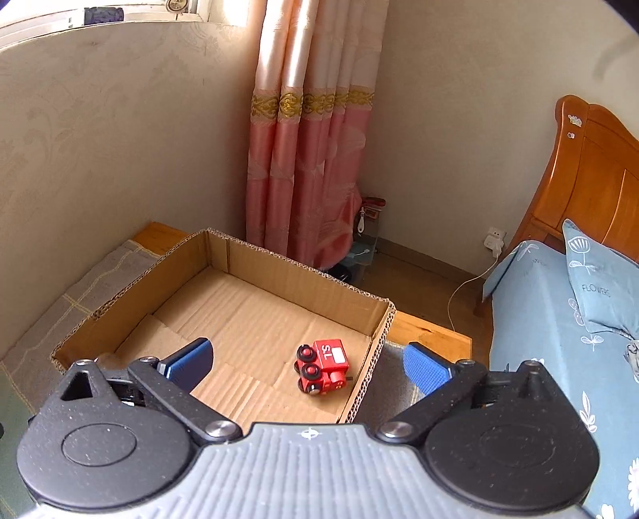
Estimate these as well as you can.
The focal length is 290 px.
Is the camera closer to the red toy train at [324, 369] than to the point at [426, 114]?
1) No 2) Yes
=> 2
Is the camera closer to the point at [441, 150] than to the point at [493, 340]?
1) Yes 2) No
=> 2
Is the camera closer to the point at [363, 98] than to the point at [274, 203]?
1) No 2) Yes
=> 1
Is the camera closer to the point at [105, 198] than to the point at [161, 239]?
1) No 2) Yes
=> 2
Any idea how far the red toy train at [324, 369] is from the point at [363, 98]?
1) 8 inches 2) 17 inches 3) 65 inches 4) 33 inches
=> 4
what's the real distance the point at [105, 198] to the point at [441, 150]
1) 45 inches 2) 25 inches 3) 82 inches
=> 1
